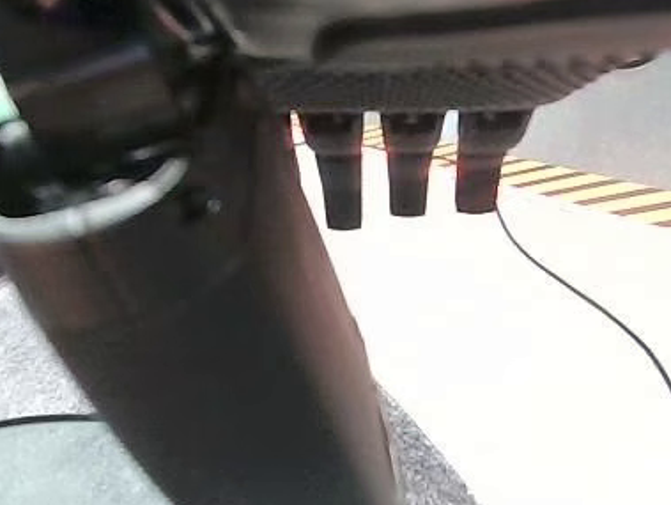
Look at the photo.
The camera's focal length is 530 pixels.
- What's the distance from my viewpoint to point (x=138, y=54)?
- 2.8 in
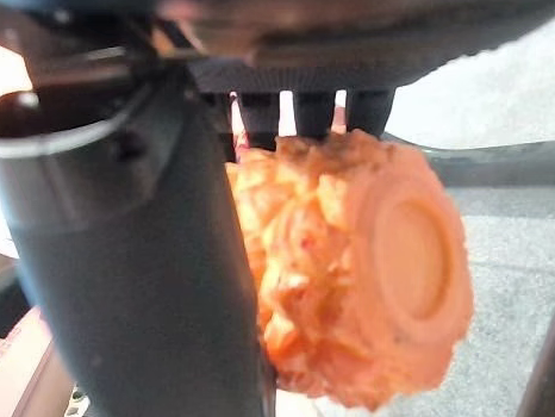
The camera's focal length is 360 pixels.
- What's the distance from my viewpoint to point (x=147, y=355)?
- 2.5 in
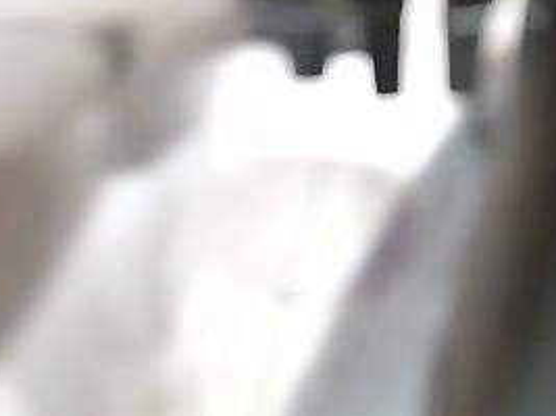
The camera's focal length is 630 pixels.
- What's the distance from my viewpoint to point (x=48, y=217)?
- 7.0 in
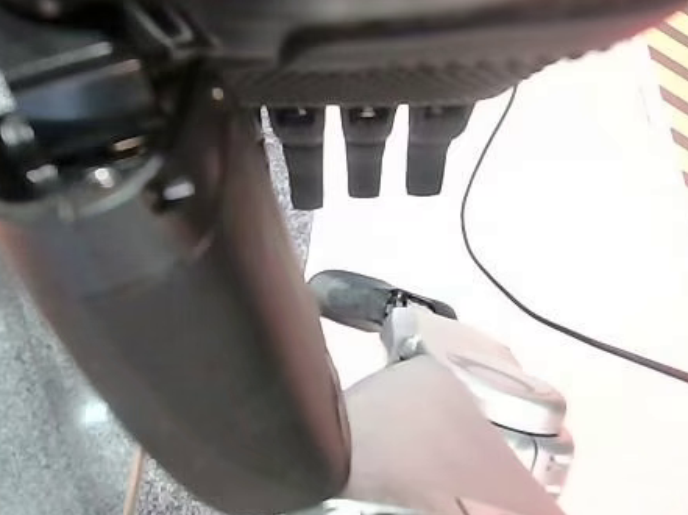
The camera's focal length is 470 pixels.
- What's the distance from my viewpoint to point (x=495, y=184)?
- 25.1 in
